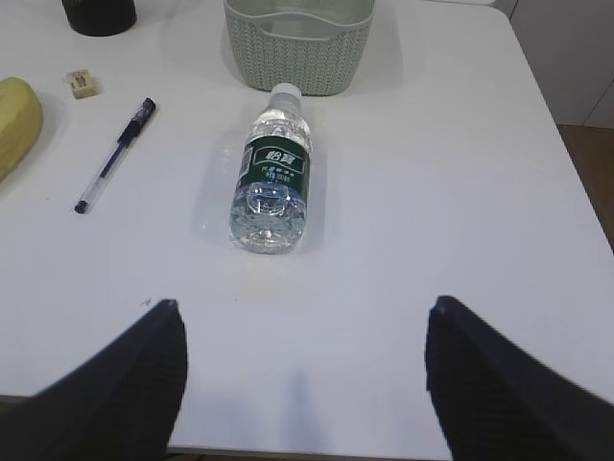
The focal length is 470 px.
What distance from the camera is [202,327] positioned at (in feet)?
1.14

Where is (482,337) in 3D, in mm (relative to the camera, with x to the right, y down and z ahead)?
(35, 25, 95)

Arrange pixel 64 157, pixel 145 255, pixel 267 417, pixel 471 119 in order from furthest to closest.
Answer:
pixel 471 119 > pixel 64 157 > pixel 145 255 > pixel 267 417

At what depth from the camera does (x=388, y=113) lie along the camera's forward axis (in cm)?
51.1

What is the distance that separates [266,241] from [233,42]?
0.23 metres

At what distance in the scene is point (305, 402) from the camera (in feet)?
1.05

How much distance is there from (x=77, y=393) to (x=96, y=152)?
0.41 meters

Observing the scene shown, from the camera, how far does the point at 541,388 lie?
7.8 centimetres

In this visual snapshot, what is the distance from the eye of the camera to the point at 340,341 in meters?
0.35

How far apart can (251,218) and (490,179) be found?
0.25 metres

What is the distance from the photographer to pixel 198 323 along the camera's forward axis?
0.35 metres

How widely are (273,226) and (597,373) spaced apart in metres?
0.26

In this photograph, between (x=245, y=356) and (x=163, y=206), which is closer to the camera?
(x=245, y=356)

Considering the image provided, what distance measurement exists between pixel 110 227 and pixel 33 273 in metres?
0.07

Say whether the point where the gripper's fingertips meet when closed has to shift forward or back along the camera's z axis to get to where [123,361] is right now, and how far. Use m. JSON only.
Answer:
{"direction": "back", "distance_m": 0.034}

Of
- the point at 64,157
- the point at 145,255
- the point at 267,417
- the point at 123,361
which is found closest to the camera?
the point at 123,361

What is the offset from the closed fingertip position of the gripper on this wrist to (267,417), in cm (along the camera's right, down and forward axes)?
(-2.6, 10.8, 19.1)

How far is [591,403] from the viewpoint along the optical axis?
0.07 m

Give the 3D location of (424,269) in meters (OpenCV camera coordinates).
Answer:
(0.095, 0.046, 0.390)

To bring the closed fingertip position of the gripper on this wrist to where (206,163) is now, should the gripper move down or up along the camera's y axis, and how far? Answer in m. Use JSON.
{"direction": "up", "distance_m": 0.073}

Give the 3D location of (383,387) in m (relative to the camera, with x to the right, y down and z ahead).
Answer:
(0.052, 0.120, 0.328)

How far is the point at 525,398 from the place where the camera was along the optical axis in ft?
0.24

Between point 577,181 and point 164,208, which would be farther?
point 577,181

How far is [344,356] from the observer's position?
1.115 feet

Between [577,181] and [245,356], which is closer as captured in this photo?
[245,356]

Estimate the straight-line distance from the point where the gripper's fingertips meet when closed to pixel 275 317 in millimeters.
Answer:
241

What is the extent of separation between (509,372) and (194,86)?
0.49m
